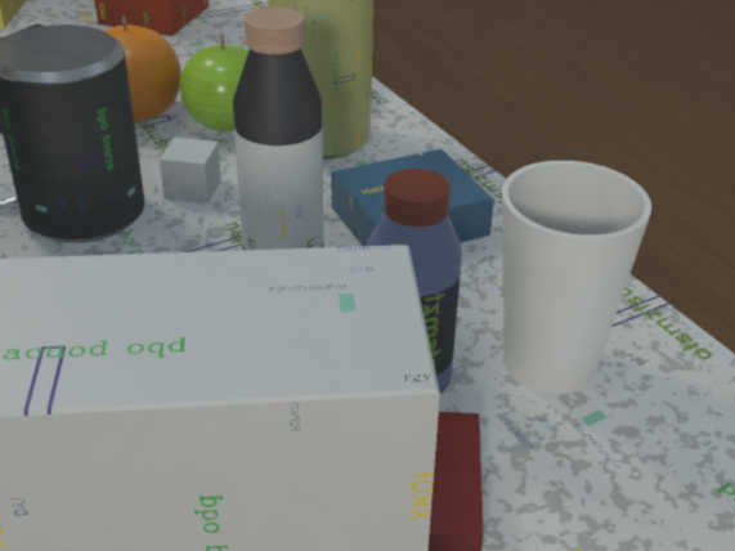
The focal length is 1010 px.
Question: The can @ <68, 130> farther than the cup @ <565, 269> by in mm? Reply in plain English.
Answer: It's 112 millimetres deeper.

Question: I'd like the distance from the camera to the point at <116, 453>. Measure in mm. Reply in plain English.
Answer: The point at <116, 453> sits about 214 millimetres away.

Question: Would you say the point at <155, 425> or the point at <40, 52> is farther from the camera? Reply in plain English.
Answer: It's the point at <40, 52>.

